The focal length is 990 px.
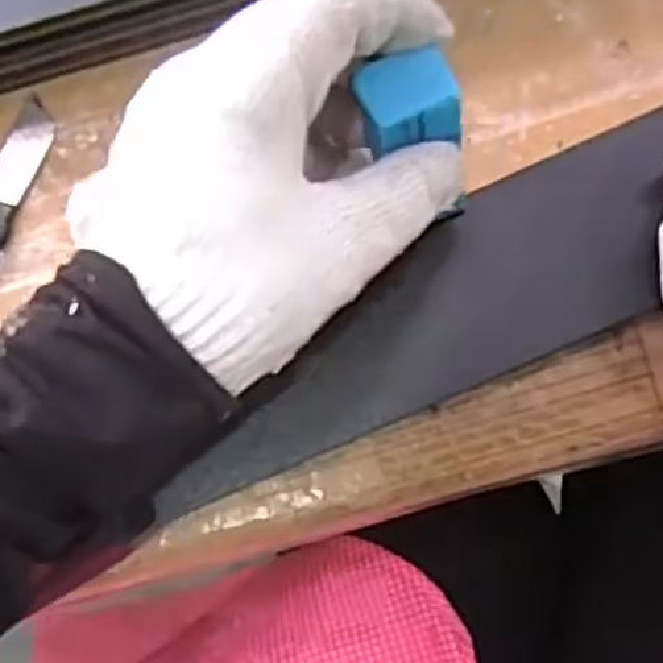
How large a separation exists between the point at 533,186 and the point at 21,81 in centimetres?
19.6

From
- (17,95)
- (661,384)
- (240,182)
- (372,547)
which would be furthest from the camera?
(372,547)

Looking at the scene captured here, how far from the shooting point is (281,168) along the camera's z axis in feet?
0.841

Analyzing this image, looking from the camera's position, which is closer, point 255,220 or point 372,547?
point 255,220

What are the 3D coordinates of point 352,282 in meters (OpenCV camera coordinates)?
(0.006, -0.013, 0.272)

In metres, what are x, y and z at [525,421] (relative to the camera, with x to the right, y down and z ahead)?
(0.066, 0.031, 0.341)

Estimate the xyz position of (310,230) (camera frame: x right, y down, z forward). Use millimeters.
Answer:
(-6, -27, 261)

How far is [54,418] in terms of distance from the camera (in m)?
0.235

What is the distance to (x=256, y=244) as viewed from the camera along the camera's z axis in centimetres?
24.6

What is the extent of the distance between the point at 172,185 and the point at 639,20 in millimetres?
197

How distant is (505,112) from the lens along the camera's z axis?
35.8 centimetres

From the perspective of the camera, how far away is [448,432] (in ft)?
1.127

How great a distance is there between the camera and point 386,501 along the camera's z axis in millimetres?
345

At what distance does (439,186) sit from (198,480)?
12.7cm

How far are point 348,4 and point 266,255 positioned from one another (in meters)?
0.072

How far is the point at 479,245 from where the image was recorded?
0.368m

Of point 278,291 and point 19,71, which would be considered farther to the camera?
point 19,71

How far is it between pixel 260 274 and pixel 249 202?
0.059 feet

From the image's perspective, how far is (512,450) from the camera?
0.341 metres

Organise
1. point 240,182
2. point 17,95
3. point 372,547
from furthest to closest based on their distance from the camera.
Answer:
1. point 372,547
2. point 17,95
3. point 240,182

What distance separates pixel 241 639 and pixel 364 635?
0.058m

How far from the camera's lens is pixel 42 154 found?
372mm

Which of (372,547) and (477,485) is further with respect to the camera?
(372,547)
